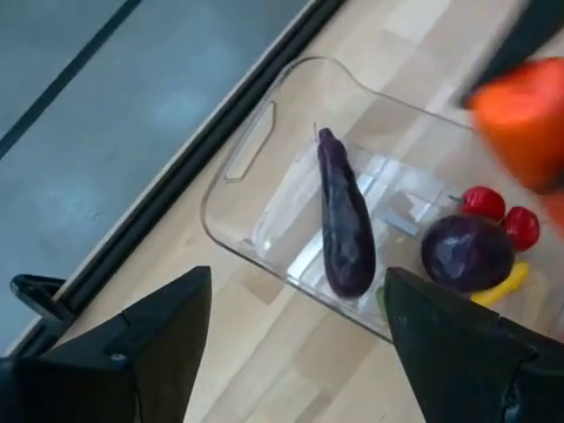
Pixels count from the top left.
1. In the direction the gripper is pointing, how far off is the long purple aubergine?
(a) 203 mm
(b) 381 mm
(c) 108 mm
a
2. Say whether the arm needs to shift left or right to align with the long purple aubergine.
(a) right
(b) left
a
